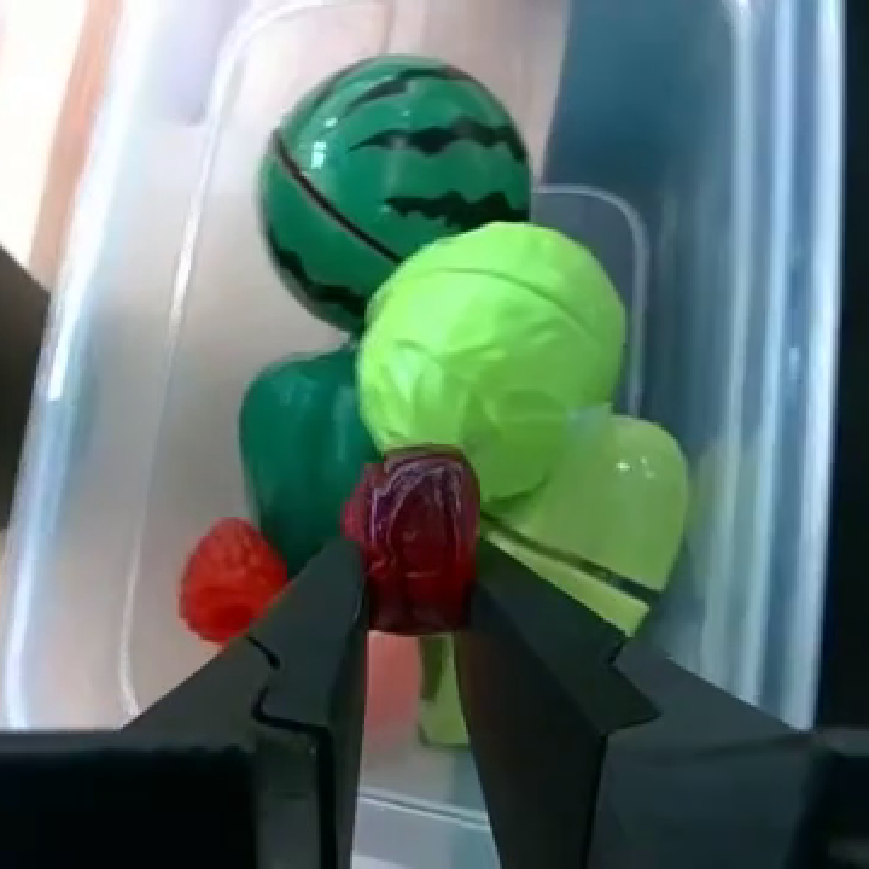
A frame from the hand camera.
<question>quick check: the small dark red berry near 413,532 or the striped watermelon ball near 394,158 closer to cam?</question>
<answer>Pretty sure it's the small dark red berry.</answer>
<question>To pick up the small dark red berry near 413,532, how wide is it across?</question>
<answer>I'd say 0.6 inches.</answer>
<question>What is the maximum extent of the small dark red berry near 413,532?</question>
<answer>0.9 inches end to end.</answer>
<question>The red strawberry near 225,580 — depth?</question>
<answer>The depth is 6.2 inches.</answer>
